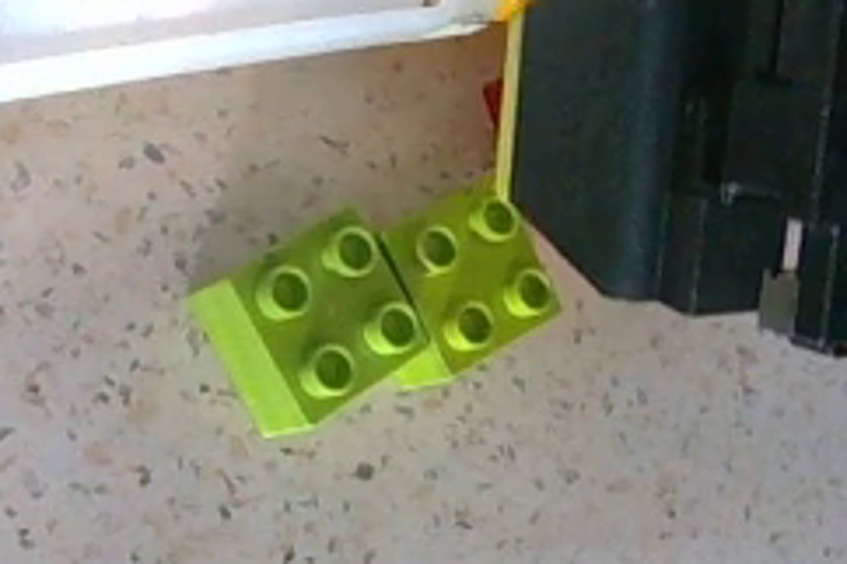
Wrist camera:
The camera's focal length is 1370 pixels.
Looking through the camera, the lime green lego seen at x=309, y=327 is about ten inches away.
